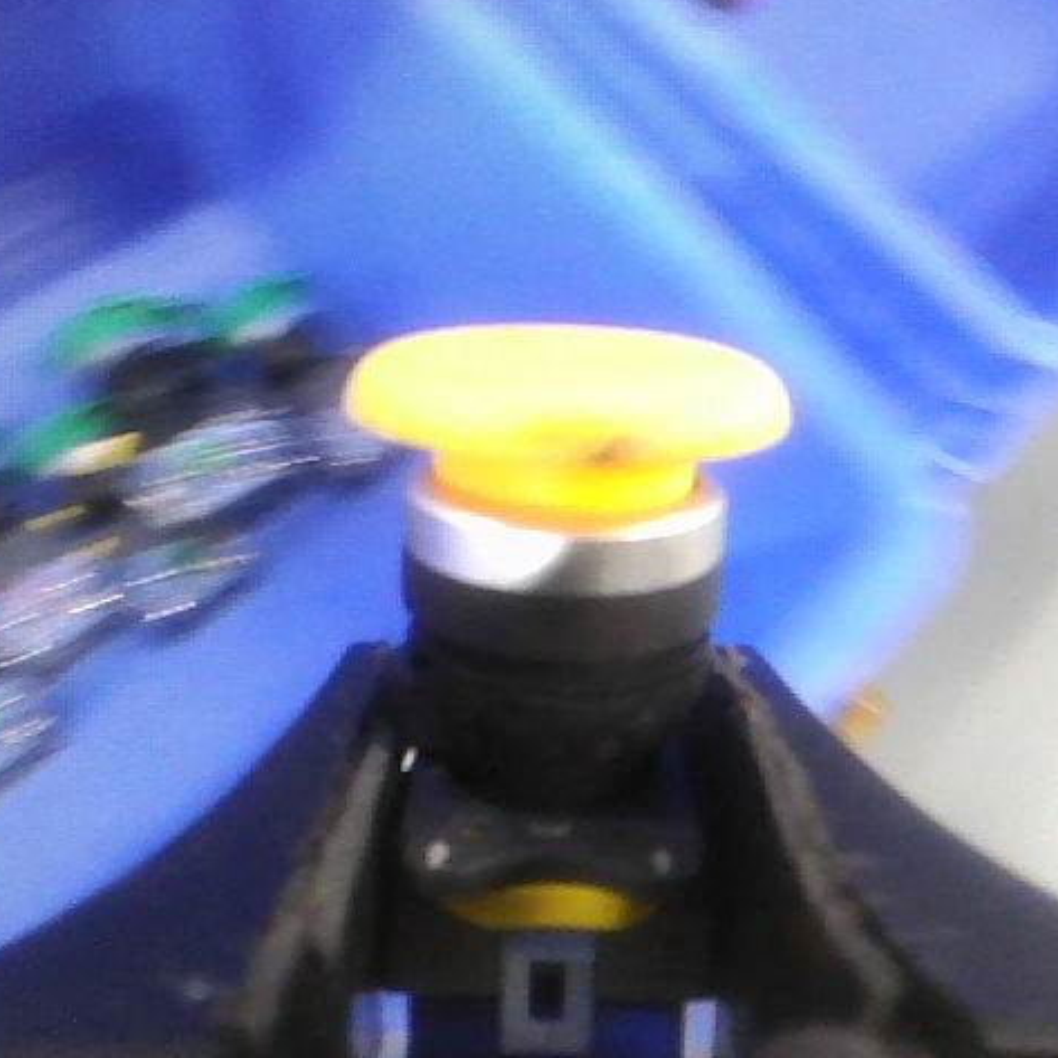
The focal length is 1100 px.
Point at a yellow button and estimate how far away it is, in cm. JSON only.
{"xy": [578, 421], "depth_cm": 8.8}
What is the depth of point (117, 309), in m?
0.330
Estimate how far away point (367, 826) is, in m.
0.091
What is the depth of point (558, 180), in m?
0.275
